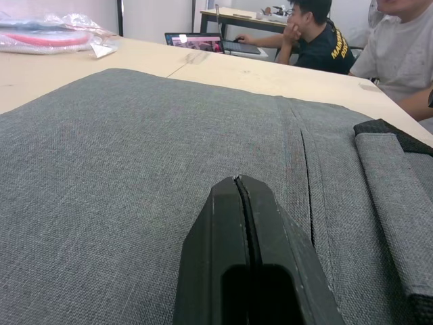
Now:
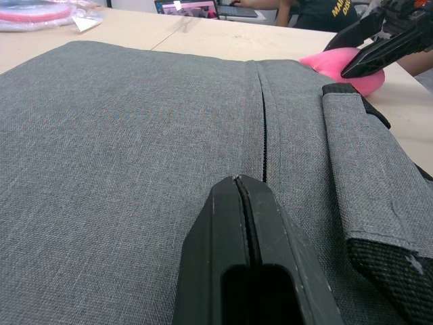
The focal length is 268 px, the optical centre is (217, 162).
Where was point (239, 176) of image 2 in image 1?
on the gripper
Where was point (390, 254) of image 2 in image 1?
on the gripper
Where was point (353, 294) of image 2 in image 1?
on the gripper
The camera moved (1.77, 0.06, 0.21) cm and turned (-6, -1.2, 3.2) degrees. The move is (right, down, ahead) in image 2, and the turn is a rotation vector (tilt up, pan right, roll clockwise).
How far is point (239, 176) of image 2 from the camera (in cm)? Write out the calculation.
Same point in image 1: it moves with the camera, so can't triangulate
Depth ≈ 8.4 cm
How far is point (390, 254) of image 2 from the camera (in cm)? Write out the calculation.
Same point in image 1: it moves with the camera, so can't triangulate
Depth ≈ 7.3 cm
